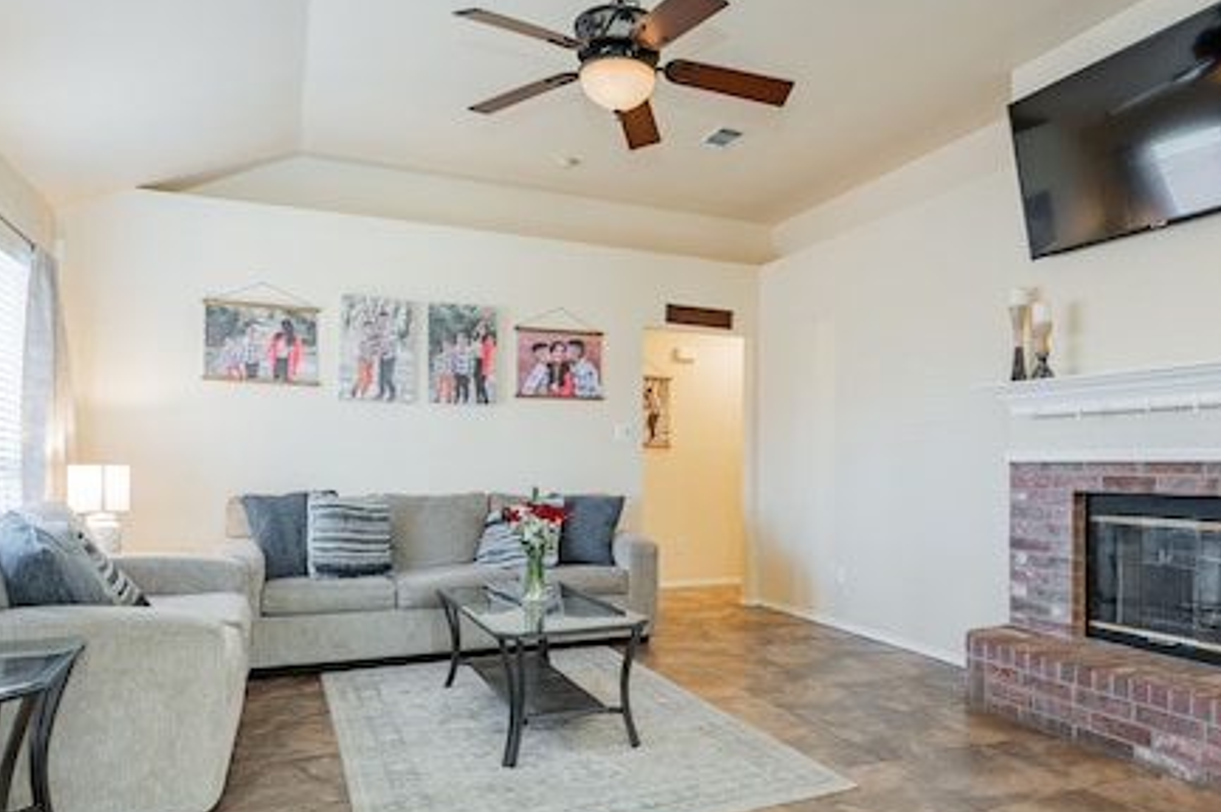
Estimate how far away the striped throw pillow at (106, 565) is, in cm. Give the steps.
Endpoints: (78, 530), (145, 607)
Real span ≈ 36.9 cm
Apparent span = sqrt((145 - 78)^2 + (607 - 530)^2) = 102 px
Focal length ≈ 830 px
Distance from the camera = focal length * real span / apparent span = 830 * 36.9 / 102 = 300.3 cm
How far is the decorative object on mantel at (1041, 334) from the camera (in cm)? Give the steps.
Endpoints: (1042, 300), (1041, 379)
Real span ≈ 36.2 cm
Apparent span = sqrt((1042 - 1041)^2 + (379 - 300)^2) = 79 px
Distance from the camera = focal length * real span / apparent span = 830 * 36.2 / 79 = 380.3 cm
